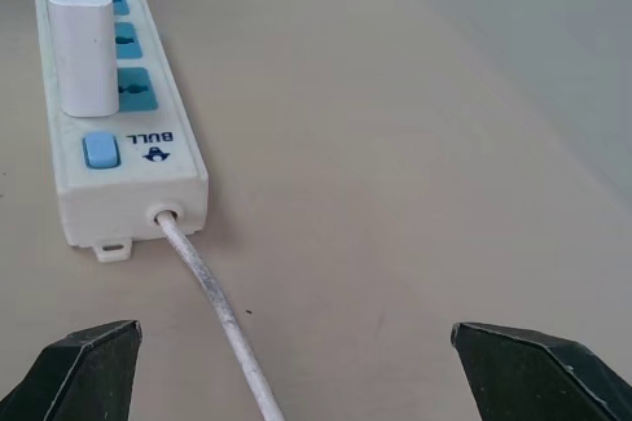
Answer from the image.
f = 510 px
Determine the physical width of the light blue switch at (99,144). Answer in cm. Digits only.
1.3
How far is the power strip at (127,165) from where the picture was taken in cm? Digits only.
19.7
